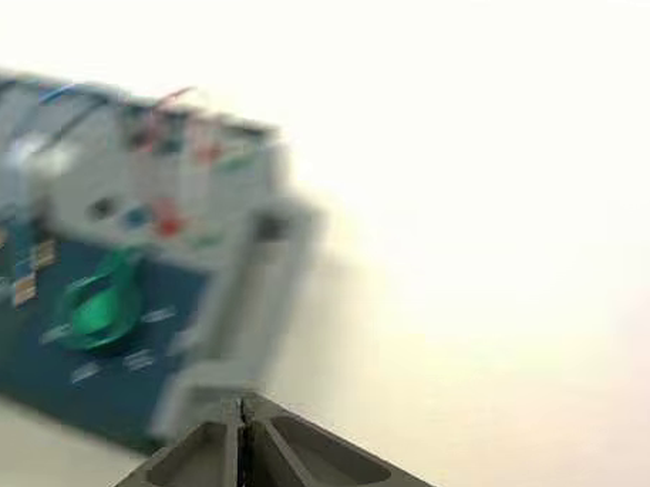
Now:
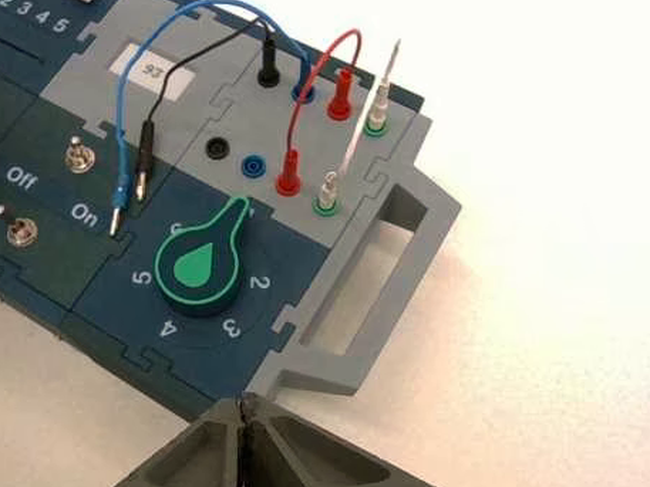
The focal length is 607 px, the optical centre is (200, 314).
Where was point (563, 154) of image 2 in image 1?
[414, 151]
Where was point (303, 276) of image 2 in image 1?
[195, 301]
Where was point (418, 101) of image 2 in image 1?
[268, 134]
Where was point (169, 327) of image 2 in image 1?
[90, 369]
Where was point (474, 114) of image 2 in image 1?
[332, 133]
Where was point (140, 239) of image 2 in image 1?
[48, 299]
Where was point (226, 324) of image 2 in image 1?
[136, 356]
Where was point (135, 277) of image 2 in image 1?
[58, 330]
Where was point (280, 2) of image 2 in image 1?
[150, 71]
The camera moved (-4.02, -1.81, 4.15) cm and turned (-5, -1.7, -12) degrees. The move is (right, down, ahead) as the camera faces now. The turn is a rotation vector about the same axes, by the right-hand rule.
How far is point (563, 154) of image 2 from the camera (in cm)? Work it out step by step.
Match in image 1: (414, 151)
Lens distortion: small
Without the rotation = (414, 151) rotated by (5, 1.7, 12) degrees = (476, 143)
Parallax in x = 476 − 563 = -87 px
Pixels from centre = 476 − 200 = 276 px
Depth = (focal length × move right − pixels from centre × move ahead) / parallax = (607 × (-4.02) − 276 × 4.15) / (-87) = (-2440.14 − 1145.4) / (-87) = -3585.54 / (-87) = 41.2 cm
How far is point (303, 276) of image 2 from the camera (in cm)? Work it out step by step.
Match in image 1: (195, 301)
Lens distortion: small
Without the rotation = (195, 301) rotated by (5, 1.7, 12) degrees = (221, 249)
Parallax in x = 221 − 303 = -82 px
Pixels from centre = 221 − 200 = 21 px
Depth = (focal length × move right − pixels from centre × move ahead) / parallax = (607 × (-4.02) − 21 × 4.15) / (-82) = (-2440.14 − 87.15) / (-82) = -2527.29 / (-82) = 30.8 cm
